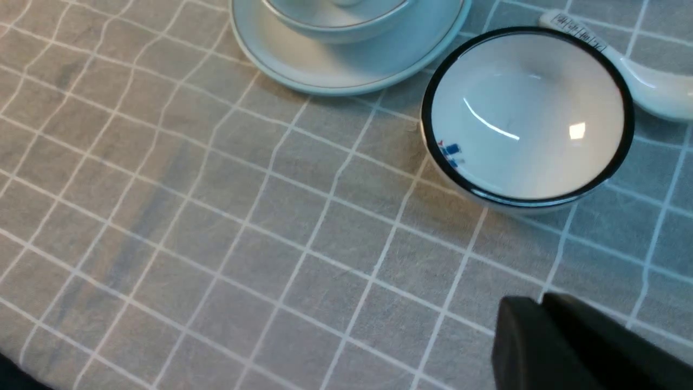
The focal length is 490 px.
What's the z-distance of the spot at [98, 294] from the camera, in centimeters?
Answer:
33.8
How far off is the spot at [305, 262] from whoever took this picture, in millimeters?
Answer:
323
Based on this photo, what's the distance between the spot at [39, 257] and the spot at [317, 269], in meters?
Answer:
0.205
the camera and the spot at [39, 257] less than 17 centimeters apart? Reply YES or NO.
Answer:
NO.
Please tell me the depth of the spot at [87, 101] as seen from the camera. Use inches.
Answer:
15.5
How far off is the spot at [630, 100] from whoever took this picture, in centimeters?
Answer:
27.1
